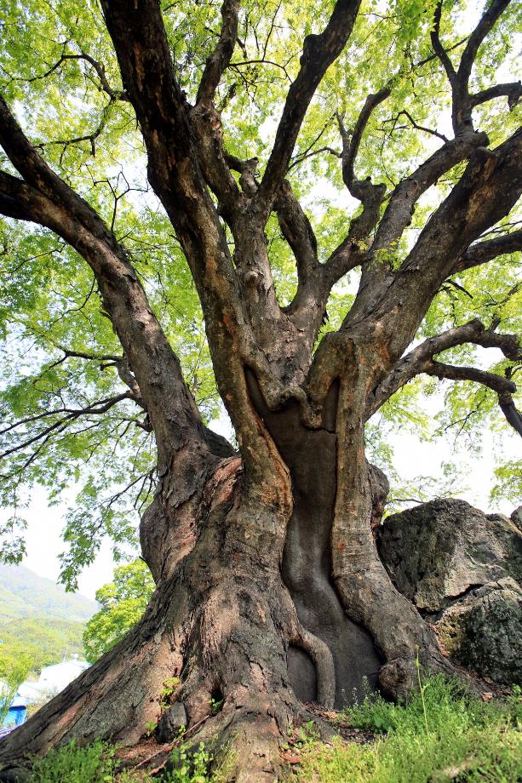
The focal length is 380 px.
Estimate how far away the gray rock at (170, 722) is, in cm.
224.0
